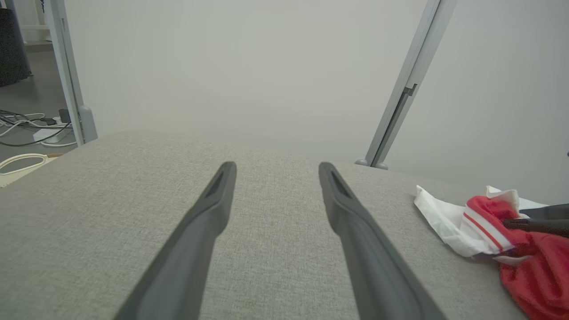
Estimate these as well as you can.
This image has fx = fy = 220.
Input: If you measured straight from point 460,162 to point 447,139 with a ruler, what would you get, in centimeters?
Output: A string stretched from point 460,162 to point 447,139 would measure 10.6 centimeters.
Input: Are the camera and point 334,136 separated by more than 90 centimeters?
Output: no
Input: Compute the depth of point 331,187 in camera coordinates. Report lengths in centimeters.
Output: The range from the camera to point 331,187 is 8.6 centimeters.
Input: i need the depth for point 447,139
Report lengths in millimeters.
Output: The camera sees point 447,139 at a depth of 680 millimeters.
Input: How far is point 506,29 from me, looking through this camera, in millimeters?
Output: The distance between the lens and point 506,29 is 530 millimeters.
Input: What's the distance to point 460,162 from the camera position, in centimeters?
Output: The estimated depth of point 460,162 from the camera is 71.0 centimeters.
